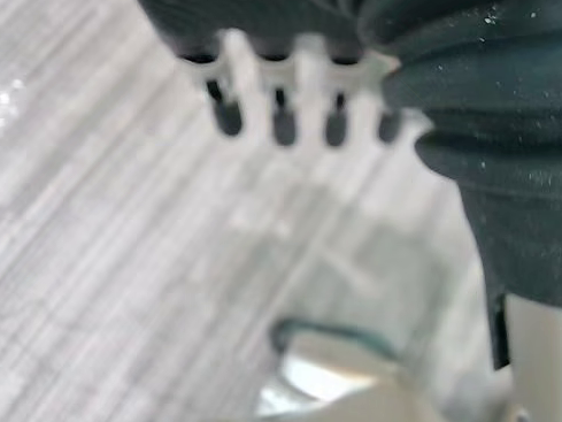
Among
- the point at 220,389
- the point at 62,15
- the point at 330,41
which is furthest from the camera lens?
the point at 62,15

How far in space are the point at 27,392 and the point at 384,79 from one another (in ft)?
2.008

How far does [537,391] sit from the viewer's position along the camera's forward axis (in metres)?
0.086

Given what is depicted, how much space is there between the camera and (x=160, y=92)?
568 millimetres

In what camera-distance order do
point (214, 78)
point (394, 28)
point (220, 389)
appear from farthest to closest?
point (220, 389)
point (214, 78)
point (394, 28)

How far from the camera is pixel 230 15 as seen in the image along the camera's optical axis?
0.094 m

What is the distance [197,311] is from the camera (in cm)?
50.5

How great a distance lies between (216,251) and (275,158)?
170 millimetres

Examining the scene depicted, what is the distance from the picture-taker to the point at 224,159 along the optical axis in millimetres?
548

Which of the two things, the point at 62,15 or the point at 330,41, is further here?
the point at 62,15

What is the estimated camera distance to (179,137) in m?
0.554

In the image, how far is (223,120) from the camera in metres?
0.168

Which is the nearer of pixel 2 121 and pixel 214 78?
pixel 214 78

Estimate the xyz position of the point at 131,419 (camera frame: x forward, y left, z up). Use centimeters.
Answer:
(47.7, 20.1, -28.2)

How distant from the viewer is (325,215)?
53.4cm

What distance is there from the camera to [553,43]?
5.0 cm

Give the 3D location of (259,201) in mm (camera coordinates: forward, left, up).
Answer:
(536, 33, 13)

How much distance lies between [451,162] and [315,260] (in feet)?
1.496

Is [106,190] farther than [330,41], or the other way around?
[106,190]

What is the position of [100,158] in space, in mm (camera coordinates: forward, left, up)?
(546, 276, 81)

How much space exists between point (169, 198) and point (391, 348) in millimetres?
397

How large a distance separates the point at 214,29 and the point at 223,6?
0.011 m

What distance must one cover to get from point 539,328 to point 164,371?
1.662 feet
